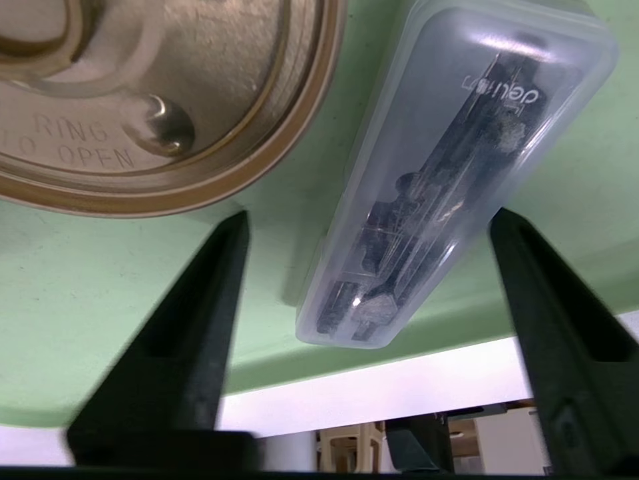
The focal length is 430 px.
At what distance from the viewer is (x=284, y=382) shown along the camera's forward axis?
0.202 metres

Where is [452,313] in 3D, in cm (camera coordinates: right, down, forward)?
(5.2, 2.9, 16.7)

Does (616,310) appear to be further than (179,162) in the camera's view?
Yes

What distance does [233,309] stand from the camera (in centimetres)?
10.2

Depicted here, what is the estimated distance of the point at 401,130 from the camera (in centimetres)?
8.4

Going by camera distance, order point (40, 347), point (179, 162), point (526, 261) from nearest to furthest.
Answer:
point (179, 162) → point (526, 261) → point (40, 347)

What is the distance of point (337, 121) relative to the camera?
3.80 inches

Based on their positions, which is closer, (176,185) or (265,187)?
(176,185)

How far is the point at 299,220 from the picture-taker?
0.409ft

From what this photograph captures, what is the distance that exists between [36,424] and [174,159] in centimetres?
30.7

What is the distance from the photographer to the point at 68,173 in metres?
0.062

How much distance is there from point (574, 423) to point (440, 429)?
0.376 metres

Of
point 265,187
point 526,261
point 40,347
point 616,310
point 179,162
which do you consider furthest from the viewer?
point 40,347

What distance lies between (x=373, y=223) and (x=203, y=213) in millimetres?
50

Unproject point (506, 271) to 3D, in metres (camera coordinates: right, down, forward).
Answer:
(0.045, 0.007, 0.103)

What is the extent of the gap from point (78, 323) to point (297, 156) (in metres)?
0.136

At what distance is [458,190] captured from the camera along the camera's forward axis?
9.6 cm

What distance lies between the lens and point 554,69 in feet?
0.237

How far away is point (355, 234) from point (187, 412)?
0.188 ft

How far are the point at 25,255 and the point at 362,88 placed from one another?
0.124 m

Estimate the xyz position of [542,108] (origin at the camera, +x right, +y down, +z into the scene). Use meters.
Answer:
(0.041, -0.024, 0.079)

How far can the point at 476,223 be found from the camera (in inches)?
4.12

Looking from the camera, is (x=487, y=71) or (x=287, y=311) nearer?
(x=487, y=71)
